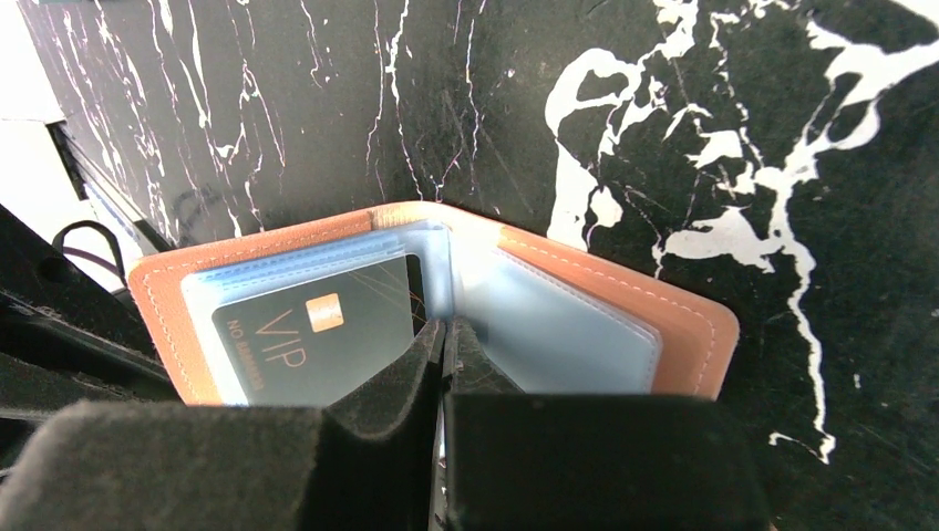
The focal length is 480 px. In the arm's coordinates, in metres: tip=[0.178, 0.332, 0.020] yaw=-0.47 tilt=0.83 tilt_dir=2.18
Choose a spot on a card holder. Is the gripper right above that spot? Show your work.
Card holder: pixel (663, 325)
Where the gripper would land: (460, 318)
Gap right in the picture ≈ 0.064 m
Gap up in the picture ≈ 0.033 m
Picture right, in the arm's axes = (cos(yaw), sin(yaw)) = (cos(-0.47), sin(-0.47)) = (0.892, -0.453)
Picture up, in the arm's axes = (-sin(yaw), cos(yaw)) = (0.453, 0.892)
Move = gap right × picture right + gap up × picture up = 0.064 × (0.892, -0.453) + 0.033 × (0.453, 0.892) = (0.072, 0.000) m
Goal = tip + move = (0.178, 0.332) + (0.072, 0.000) = (0.250, 0.332) m
Length of the move = √(0.072² + 0.000²) = 0.072 m
Lined up (within 0.02 m)? 0.072 ≥ 0.02, so no
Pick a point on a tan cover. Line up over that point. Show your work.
Tan cover: pixel (695, 325)
Where the gripper would land: (460, 318)
Gap right in the picture ≈ 0.069 m
Gap up in the picture ≈ 0.035 m
Picture right, in the arm's axes = (cos(yaw), sin(yaw)) = (cos(-0.47), sin(-0.47)) = (0.892, -0.453)
Picture up, in the arm's axes = (-sin(yaw), cos(yaw)) = (0.453, 0.892)
Move = gap right × picture right + gap up × picture up = 0.069 × (0.892, -0.453) + 0.035 × (0.453, 0.892) = (0.077, 0.000) m
Goal = tip + move = (0.178, 0.332) + (0.077, 0.000) = (0.255, 0.332) m
Length of the move = √(0.077² + 0.000²) = 0.077 m
Lined up before the move (within 0.02 m)? 0.077 ≥ 0.02, so no
